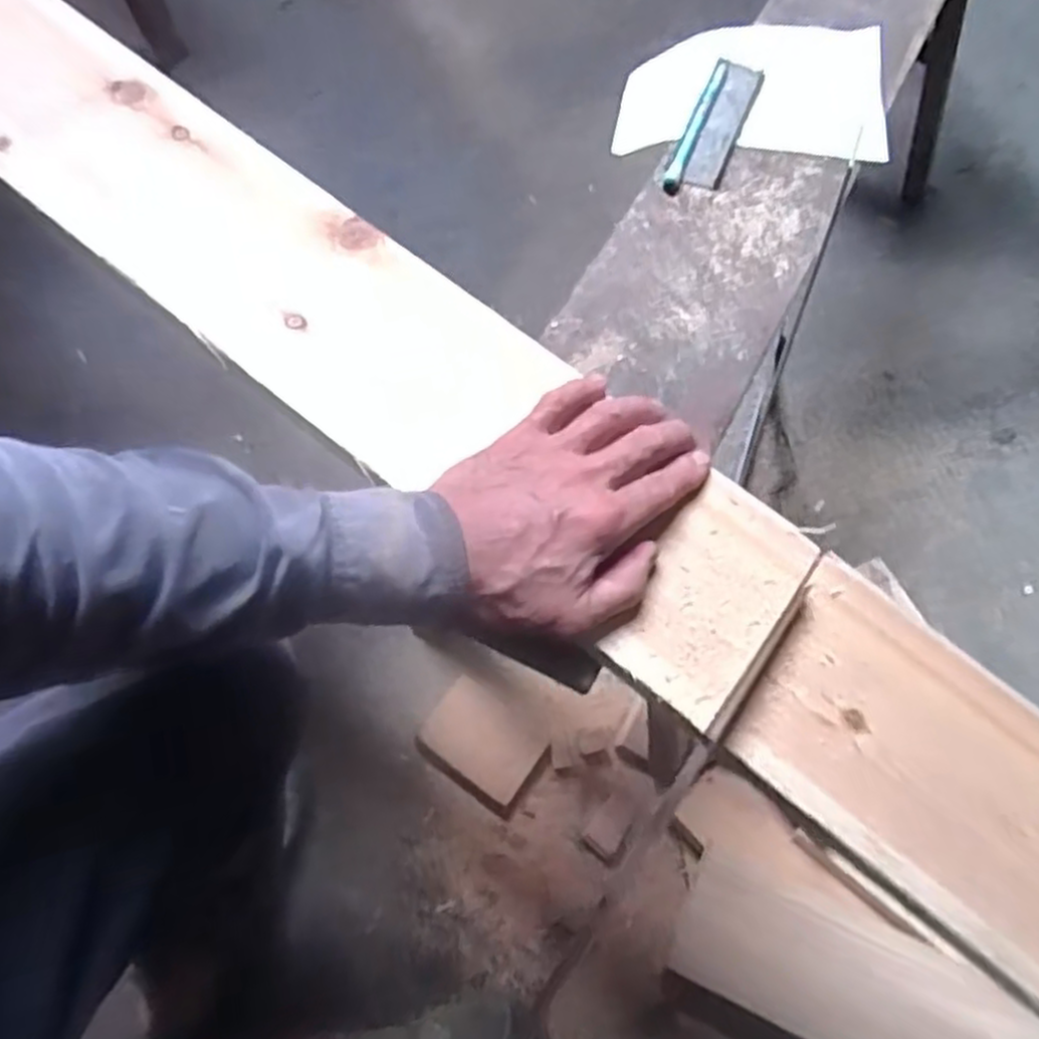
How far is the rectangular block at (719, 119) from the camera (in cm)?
60.3
